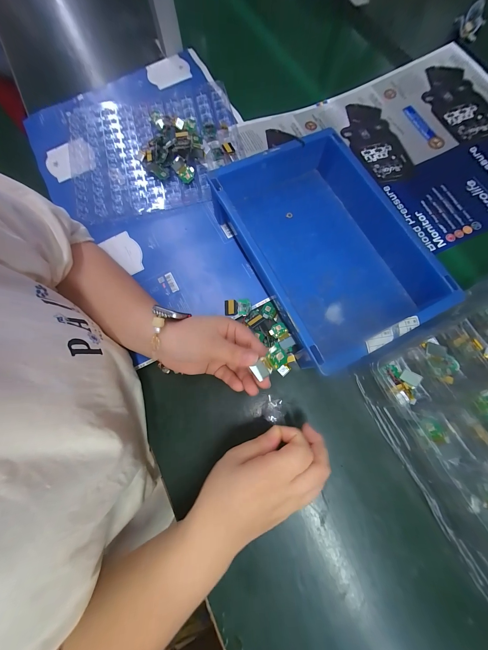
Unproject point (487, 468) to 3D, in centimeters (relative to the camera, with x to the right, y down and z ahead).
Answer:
(25.6, 15.1, 23.3)

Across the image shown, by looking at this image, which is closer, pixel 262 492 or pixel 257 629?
pixel 262 492

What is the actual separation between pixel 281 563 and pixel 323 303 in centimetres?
31.9

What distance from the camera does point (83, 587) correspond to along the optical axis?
18.1cm

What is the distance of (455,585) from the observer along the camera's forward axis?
9.71 inches

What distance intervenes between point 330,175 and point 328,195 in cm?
2.9

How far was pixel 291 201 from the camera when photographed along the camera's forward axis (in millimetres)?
358

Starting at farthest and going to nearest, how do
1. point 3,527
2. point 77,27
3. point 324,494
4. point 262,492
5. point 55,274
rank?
point 77,27 > point 324,494 > point 55,274 > point 262,492 > point 3,527

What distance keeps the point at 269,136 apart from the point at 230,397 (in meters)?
0.481

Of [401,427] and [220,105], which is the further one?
[220,105]

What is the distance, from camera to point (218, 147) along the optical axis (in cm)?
37.5

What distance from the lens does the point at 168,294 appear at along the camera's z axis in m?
0.332

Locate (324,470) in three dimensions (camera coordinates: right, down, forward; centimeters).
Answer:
(7.5, 13.6, 20.6)

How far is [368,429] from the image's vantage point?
0.939 feet

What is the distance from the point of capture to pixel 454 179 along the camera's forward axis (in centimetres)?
39.4

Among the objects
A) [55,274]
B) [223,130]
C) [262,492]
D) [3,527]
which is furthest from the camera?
[223,130]

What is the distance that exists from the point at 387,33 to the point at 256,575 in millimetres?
1468

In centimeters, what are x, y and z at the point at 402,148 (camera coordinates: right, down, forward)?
(29.4, -32.9, 41.1)

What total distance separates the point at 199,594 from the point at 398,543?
0.225 m

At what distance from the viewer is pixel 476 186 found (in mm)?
388

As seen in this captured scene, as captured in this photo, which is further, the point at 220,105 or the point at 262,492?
the point at 220,105

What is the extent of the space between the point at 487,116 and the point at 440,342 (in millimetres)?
485

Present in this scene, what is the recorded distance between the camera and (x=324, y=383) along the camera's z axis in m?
0.297
